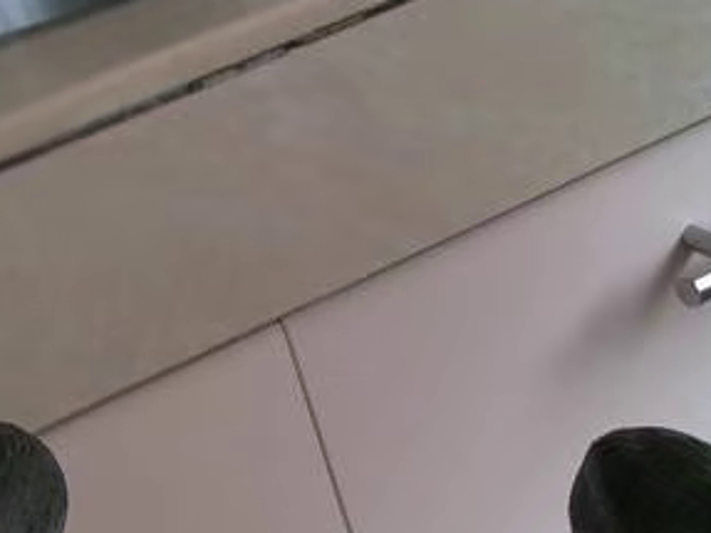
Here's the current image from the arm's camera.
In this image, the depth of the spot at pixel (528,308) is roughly 34 centimetres.
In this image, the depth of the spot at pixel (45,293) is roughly 26 centimetres.
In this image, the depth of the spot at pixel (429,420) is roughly 34 centimetres.
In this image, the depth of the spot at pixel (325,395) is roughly 32 centimetres.
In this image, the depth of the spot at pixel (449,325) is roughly 33 centimetres.
